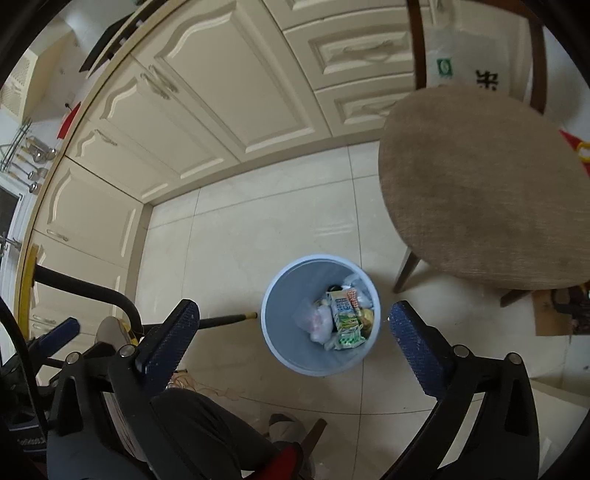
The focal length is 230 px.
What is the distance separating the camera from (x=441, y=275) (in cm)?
56.6

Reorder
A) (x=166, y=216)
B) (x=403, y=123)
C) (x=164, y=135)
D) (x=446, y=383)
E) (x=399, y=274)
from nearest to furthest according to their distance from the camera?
(x=446, y=383)
(x=403, y=123)
(x=399, y=274)
(x=164, y=135)
(x=166, y=216)

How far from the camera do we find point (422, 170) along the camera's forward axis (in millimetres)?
248

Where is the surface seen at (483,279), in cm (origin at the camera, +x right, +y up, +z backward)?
(20.8, -4.4, -18.1)

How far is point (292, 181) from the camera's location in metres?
0.90

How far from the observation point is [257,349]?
2.336 feet

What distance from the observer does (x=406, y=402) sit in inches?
18.49

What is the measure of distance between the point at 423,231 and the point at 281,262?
608 mm

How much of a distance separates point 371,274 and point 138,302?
1.23m

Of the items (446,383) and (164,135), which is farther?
(164,135)

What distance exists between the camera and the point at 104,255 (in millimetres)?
939

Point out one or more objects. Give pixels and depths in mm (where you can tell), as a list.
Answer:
- dark trouser leg (207, 436)
- chair (479, 184): 211 mm

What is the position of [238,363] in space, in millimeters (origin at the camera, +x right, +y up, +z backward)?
(-197, -446, -719)

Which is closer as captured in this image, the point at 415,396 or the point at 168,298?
the point at 415,396

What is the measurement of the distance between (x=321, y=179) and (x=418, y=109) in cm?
56.5

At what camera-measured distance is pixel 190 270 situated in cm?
96.3

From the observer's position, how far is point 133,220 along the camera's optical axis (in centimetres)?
114.5

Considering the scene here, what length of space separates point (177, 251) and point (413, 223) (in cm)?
108.5
